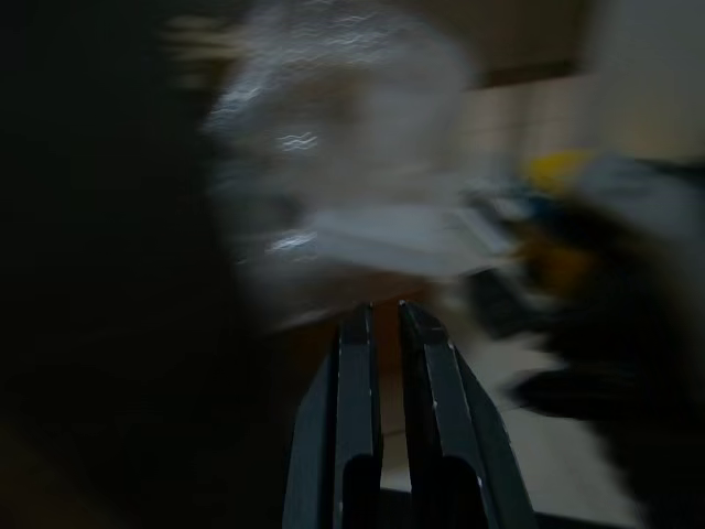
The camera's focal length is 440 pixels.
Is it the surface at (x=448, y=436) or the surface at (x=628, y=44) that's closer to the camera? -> The surface at (x=448, y=436)
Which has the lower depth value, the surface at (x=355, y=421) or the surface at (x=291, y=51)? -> The surface at (x=355, y=421)
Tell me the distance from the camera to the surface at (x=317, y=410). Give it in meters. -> 0.073 m
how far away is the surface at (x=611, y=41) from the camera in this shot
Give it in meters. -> 0.908 m
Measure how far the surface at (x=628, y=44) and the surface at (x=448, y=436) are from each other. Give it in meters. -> 1.085 m
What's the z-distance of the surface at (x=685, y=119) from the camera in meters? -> 0.810 m
